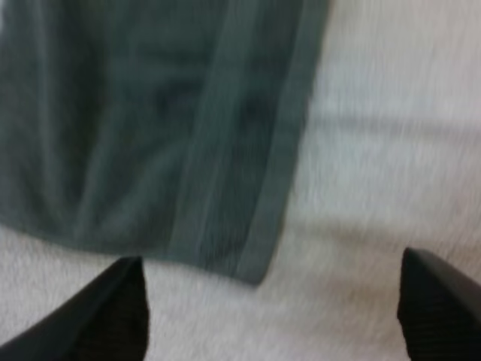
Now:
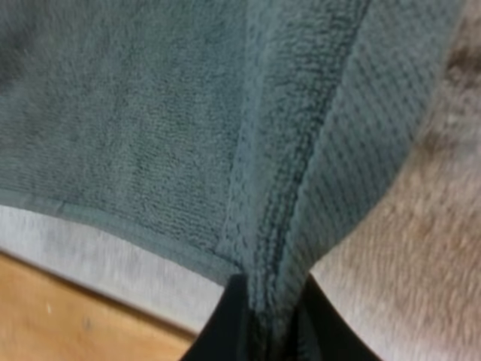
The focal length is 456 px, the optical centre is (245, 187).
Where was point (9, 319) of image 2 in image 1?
out of view
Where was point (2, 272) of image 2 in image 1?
out of view
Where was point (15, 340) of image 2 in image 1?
out of view
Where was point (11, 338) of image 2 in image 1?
out of view
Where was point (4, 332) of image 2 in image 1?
out of view
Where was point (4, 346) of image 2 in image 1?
out of view
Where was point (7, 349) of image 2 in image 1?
out of view
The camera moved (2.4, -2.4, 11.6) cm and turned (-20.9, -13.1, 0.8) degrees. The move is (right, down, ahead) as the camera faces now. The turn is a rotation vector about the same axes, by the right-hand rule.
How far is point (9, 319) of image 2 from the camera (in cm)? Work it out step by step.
Match in image 1: out of view, so can't triangulate
Depth by eye ≈ 33.3 cm
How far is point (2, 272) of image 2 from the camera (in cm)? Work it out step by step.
Match in image 1: out of view, so can't triangulate
Depth by eye ≈ 32.4 cm
